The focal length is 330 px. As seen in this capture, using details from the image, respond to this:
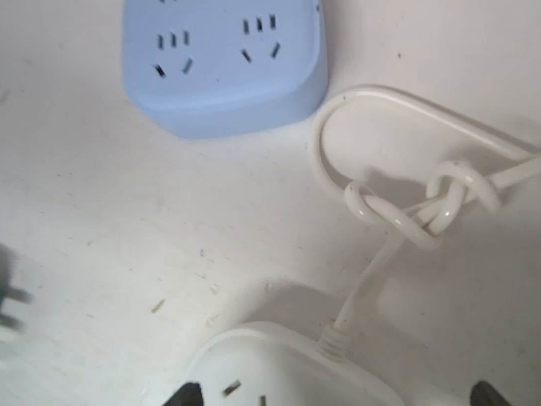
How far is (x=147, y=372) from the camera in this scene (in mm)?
172

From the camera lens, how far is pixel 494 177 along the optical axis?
4.52 inches

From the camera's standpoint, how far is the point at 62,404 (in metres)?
0.183

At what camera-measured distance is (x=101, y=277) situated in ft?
0.625

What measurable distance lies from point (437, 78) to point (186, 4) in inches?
5.05

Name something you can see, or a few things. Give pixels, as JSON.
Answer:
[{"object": "knotted white cord", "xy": [418, 204]}]

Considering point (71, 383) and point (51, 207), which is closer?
point (71, 383)

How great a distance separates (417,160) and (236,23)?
10.5cm

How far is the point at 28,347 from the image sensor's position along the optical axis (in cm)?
19.5

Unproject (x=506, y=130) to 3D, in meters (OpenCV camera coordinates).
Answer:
(0.114, -0.033, 0.143)

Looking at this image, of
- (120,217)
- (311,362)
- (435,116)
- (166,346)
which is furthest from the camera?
(120,217)

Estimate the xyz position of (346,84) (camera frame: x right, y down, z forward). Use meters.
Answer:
(0.041, -0.059, 0.173)

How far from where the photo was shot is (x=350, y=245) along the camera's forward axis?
0.155 metres

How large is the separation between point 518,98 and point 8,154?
28.1cm

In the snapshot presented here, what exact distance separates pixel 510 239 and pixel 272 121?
12.5cm

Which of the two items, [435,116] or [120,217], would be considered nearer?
[435,116]

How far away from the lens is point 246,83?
155 mm

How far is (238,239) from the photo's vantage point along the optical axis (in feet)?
0.566
